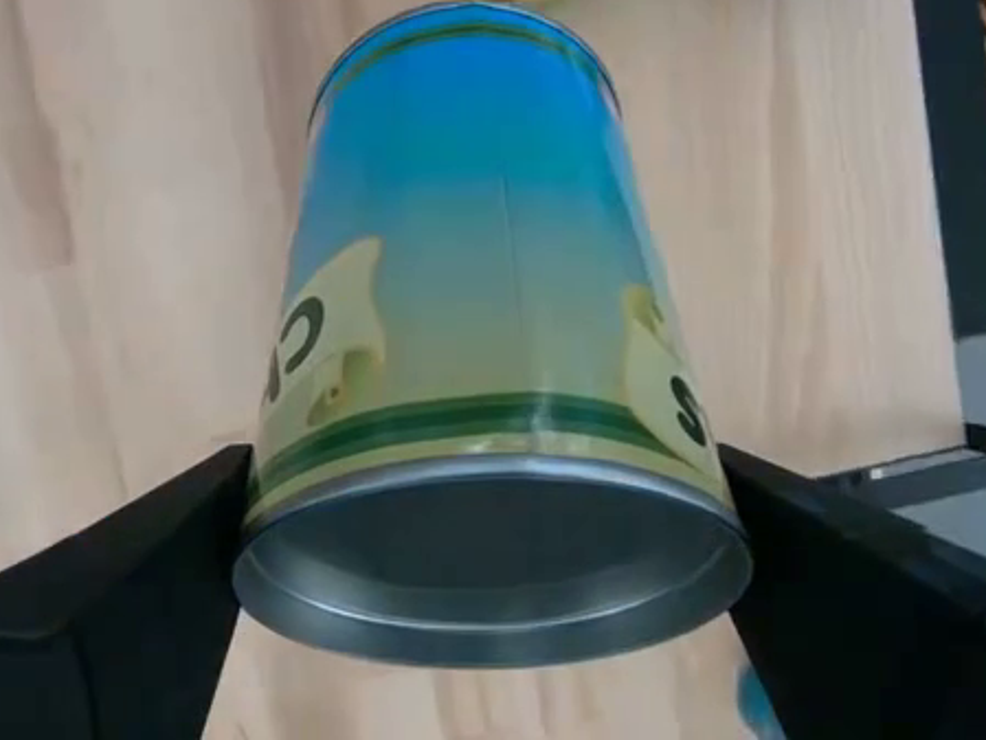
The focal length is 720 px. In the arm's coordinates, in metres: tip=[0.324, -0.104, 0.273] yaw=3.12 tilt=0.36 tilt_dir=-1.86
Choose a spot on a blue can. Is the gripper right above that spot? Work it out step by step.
Blue can: pixel (486, 326)
Where the gripper would land: (487, 470)
Gap right in the picture: about -0.005 m
Gap up in the picture: about 0.021 m
Picture right, in the arm's axes = (cos(yaw), sin(yaw)) = (cos(3.12), sin(3.12)) = (-1.000, 0.022)
Picture up, in the arm's axes = (-sin(yaw), cos(yaw)) = (-0.022, -1.000)
Move = gap right * picture right + gap up * picture up = -0.005 * (-1.000, 0.022) + 0.021 * (-0.022, -1.000) = (0.005, -0.021) m
New position = tip + move = (0.324, -0.104) + (0.005, -0.021) = (0.329, -0.125) m
Length of the move = sqrt(0.005^2 + (-0.021)^2) = 0.022 m
Lined up (within 0.02 m)? 0.022 >= 0.02, so no
